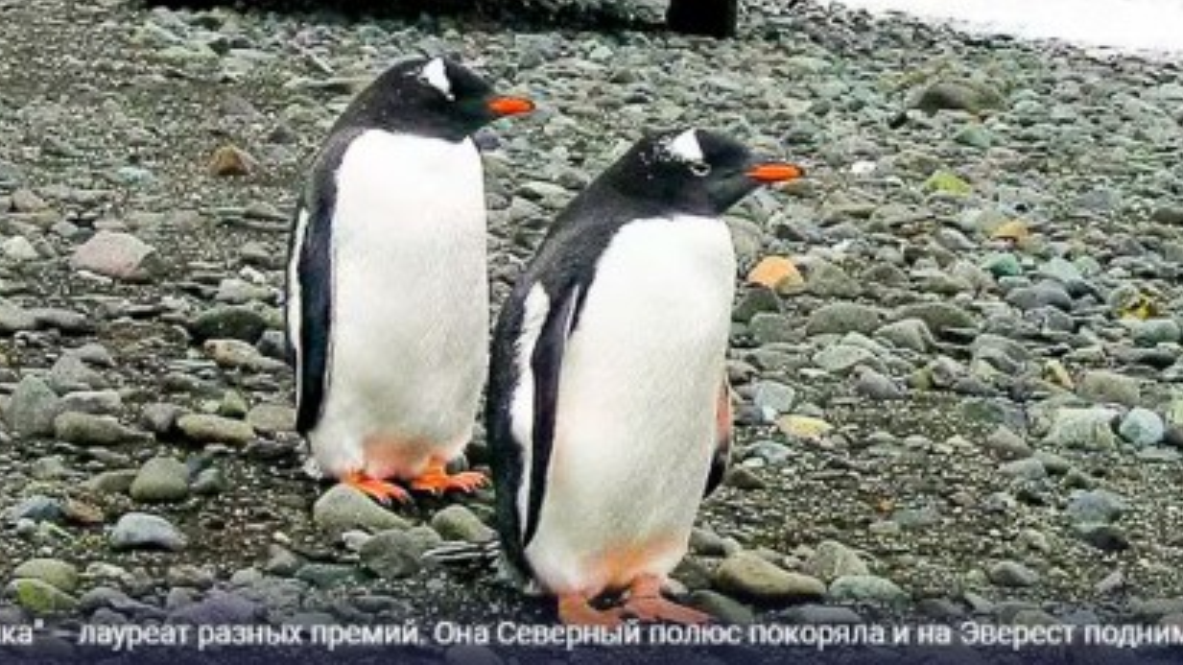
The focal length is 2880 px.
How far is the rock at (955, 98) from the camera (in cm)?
956.2
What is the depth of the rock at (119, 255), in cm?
616.0
